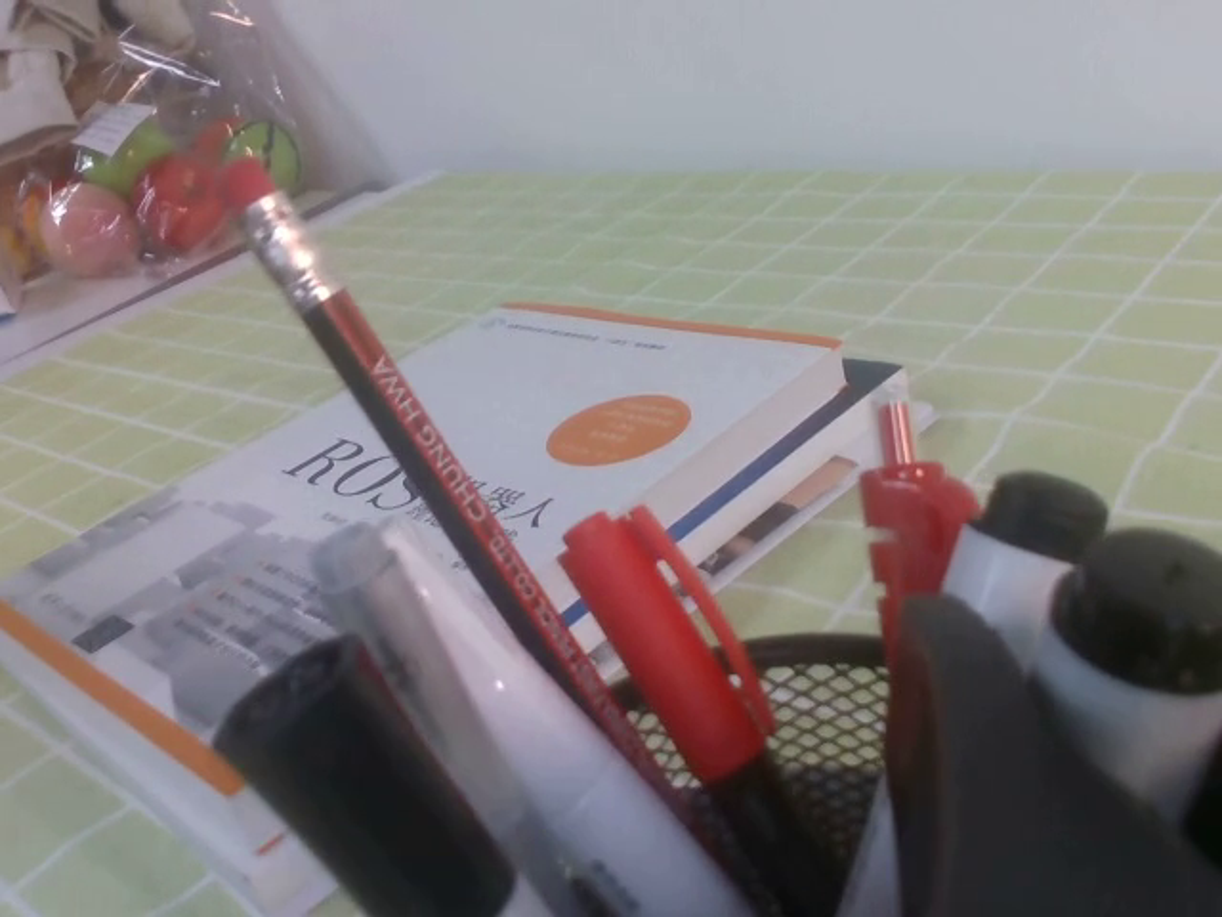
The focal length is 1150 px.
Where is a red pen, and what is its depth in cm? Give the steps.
Position in the image: (718, 725)
Edges: (672, 738), (758, 685)
Apparent size = √((758 - 672)² + (738 - 685)²) = 101 px
True size ≈ 1.4 cm
Distance from the camera = focal length · true size / apparent size = 1150 · 1.4 / 101 = 15.9 cm
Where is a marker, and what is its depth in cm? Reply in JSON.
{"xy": [375, 839], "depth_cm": 10.7}
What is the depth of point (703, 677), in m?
0.162
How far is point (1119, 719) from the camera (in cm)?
8.8
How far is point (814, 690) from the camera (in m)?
0.172
